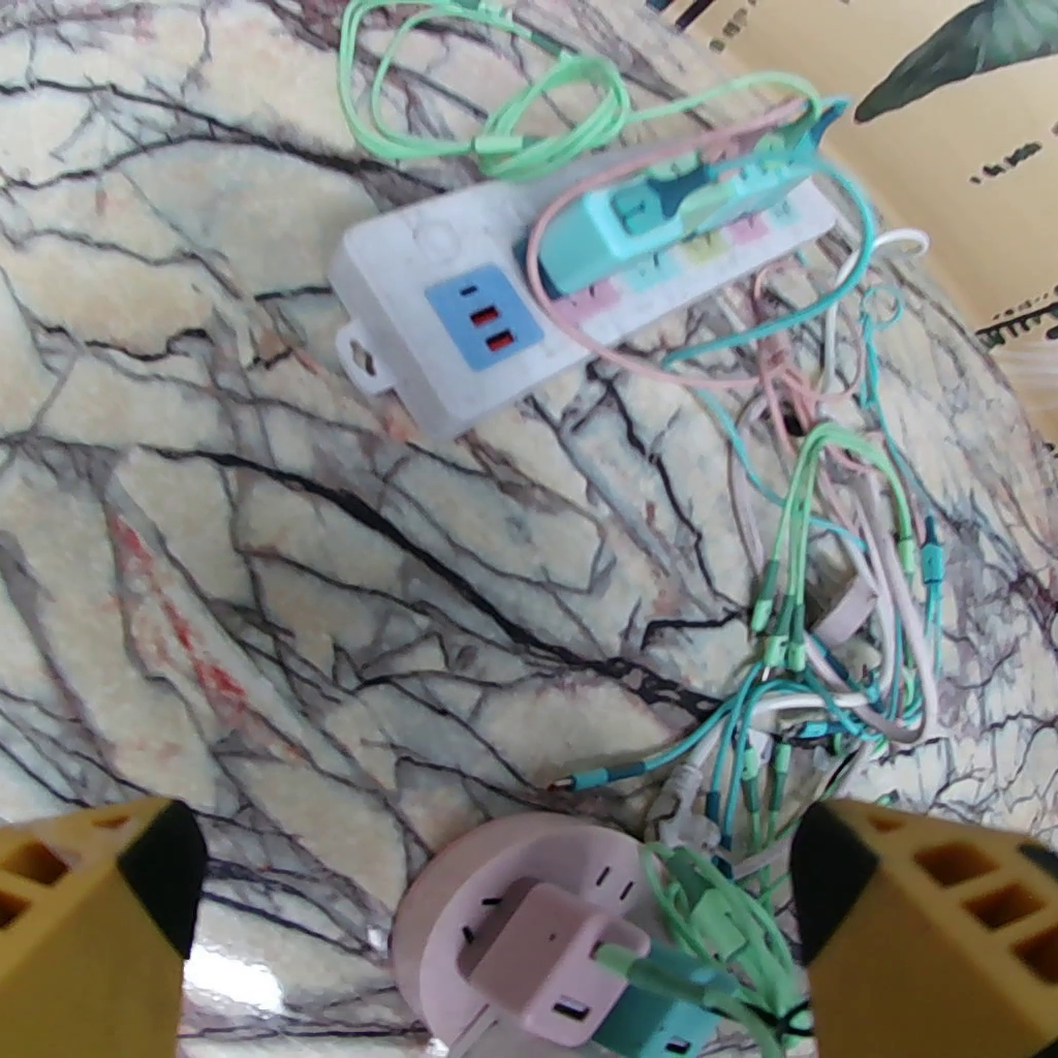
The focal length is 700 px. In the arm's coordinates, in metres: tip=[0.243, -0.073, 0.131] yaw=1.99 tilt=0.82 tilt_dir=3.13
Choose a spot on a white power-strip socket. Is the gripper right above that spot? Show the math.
White power-strip socket: at (448, 329)
Going straight down, the gripper lands at: (304, 751)
Gap right in the image: about 0.033 m
Gap up in the image: about 0.133 m
Image right, in the arm's axes = (cos(yaw), sin(yaw)) = (cos(1.99), sin(1.99)) = (-0.407, 0.913)
Image up, in the arm's axes = (-sin(yaw), cos(yaw)) = (-0.913, -0.407)
Move = gap right * image right + gap up * image up = 0.033 * (-0.407, 0.913) + 0.133 * (-0.913, -0.407) = (-0.135, -0.024) m
Target = tip + move = (0.243, -0.073) + (-0.135, -0.024) = (0.108, -0.097) m
Length of the move = sqrt((-0.135)^2 + (-0.024)^2) = 0.137 m
Lined up (within 0.02 m)? 0.137 >= 0.02, so no
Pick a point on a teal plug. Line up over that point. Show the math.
Teal plug: at (646, 1023)
Going straight down, the gripper lands at: (304, 751)
Gap right in the image: about 0.079 m
Gap up in the image: about -0.085 m
Image right, in the arm's axes = (cos(yaw), sin(yaw)) = (cos(1.99), sin(1.99)) = (-0.407, 0.913)
Image up, in the arm's axes = (-sin(yaw), cos(yaw)) = (-0.913, -0.407)
Move = gap right * image right + gap up * image up = 0.079 * (-0.407, 0.913) + (-0.085) * (-0.913, -0.407) = (0.045, 0.107) m
Target = tip + move = (0.243, -0.073) + (0.045, 0.107) = (0.288, 0.034) m
Length of the move = sqrt(0.045^2 + 0.107^2) = 0.116 m
Already lined up (within 0.02 m)? 0.116 >= 0.02, so no
